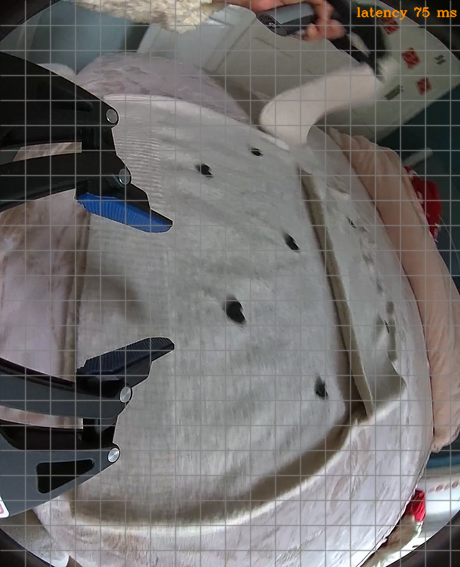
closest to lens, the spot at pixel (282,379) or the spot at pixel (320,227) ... The spot at pixel (282,379).
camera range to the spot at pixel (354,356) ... 22.2 centimeters.
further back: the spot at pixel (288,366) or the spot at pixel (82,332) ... The spot at pixel (288,366).
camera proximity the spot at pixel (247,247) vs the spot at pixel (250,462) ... The spot at pixel (250,462).
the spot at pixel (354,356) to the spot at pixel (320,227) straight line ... 17.9 centimeters.
